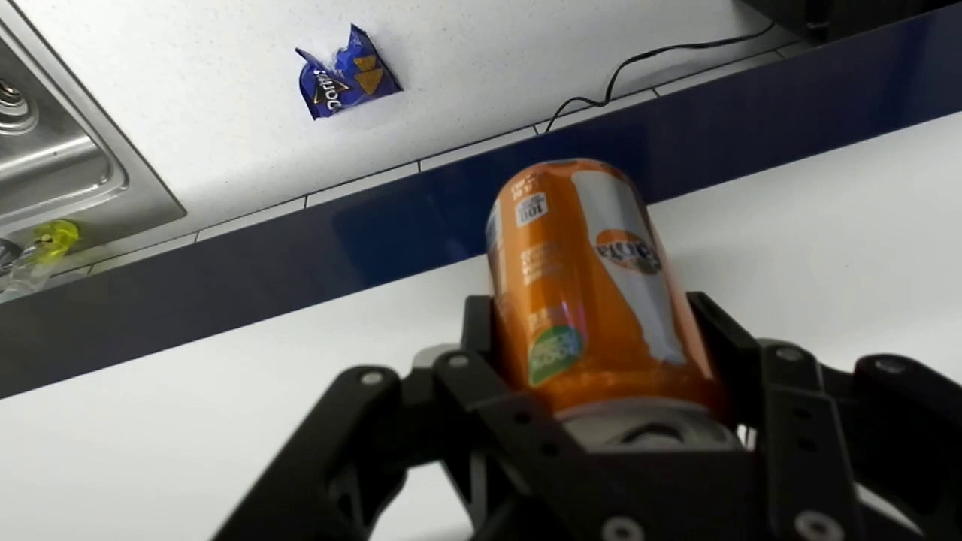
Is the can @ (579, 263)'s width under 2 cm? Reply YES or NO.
NO.
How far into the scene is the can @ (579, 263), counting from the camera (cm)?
14.1 cm from the camera.
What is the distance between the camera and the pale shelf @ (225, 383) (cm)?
24.4 cm from the camera.
